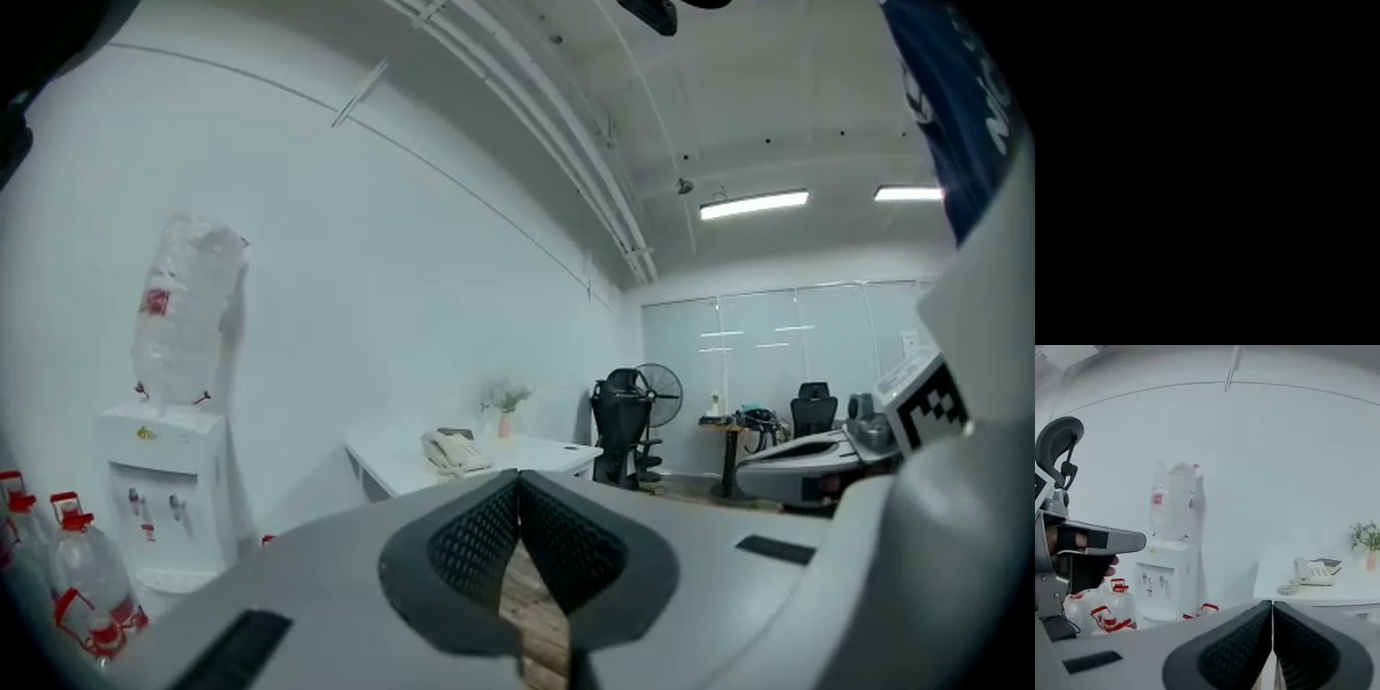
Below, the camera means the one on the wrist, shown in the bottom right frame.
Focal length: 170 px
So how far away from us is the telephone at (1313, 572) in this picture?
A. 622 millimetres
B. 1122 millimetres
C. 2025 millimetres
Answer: A. 622 millimetres
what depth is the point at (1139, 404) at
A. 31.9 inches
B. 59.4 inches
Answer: B. 59.4 inches
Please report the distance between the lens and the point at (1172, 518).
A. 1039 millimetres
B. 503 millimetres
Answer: A. 1039 millimetres
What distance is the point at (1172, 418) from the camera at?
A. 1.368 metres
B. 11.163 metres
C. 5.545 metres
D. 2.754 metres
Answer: A. 1.368 metres
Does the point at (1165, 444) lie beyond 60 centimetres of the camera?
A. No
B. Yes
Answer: B. Yes
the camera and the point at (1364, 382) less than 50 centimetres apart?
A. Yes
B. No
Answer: B. No
